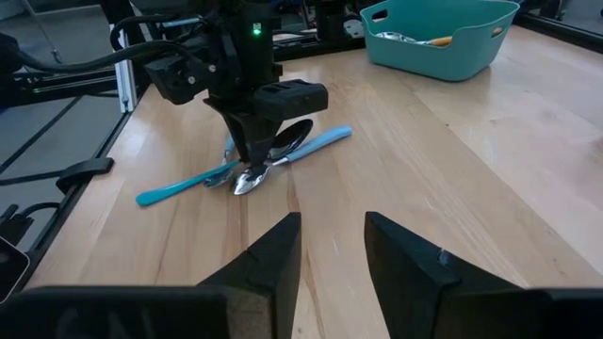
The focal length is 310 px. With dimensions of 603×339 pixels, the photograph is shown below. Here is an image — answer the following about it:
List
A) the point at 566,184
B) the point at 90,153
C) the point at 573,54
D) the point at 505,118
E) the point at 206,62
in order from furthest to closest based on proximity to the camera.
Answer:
the point at 573,54, the point at 90,153, the point at 505,118, the point at 566,184, the point at 206,62

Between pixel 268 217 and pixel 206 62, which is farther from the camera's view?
pixel 268 217

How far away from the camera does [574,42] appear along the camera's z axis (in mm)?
490

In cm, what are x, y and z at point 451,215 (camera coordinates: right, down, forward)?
(12.2, 3.7, 25.1)

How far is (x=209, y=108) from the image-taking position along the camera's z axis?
0.46 m

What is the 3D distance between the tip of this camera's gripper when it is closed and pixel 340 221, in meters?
0.15

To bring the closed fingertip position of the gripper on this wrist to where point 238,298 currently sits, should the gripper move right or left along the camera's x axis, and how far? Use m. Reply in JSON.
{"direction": "left", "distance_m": 0.018}

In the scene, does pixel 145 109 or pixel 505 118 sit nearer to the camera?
pixel 505 118

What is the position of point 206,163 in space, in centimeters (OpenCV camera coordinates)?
(-11.0, -0.8, 34.8)

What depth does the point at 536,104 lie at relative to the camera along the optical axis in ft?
1.19

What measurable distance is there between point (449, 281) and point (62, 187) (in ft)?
1.38

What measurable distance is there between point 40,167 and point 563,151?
2399 mm

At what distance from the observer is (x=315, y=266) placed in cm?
22.8

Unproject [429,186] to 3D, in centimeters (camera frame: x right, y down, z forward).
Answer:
(11.5, 1.5, 27.9)

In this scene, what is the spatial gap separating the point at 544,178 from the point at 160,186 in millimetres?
371

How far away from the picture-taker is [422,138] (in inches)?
13.30

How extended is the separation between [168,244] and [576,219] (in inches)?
12.95

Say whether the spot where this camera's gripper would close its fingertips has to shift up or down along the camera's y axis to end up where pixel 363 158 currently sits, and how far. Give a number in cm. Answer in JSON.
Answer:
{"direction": "up", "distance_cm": 3.1}

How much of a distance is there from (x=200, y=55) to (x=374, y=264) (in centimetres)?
21.3

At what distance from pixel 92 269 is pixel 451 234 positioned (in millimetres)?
290

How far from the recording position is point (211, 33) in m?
0.24

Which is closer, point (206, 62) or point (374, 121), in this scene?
point (206, 62)

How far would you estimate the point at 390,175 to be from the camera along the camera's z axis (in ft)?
0.97

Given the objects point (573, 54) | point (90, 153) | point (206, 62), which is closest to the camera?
point (206, 62)

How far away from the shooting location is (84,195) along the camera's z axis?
32.7cm

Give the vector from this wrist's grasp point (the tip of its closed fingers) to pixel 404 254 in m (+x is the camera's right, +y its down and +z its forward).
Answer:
(0.014, 0.002, -0.036)

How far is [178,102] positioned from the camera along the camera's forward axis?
239 millimetres
